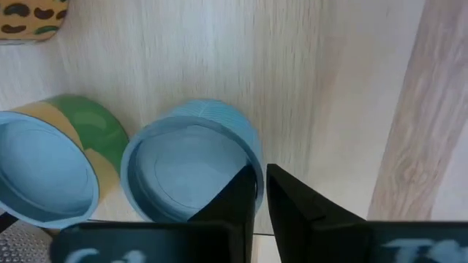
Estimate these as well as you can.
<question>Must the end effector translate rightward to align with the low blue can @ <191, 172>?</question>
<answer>no</answer>
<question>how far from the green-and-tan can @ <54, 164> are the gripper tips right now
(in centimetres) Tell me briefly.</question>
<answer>Right now, the green-and-tan can @ <54, 164> is 10.1 centimeters from the gripper tips.</answer>
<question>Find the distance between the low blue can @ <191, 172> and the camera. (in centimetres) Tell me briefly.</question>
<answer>The low blue can @ <191, 172> lies at roughly 11.8 centimeters from the camera.</answer>
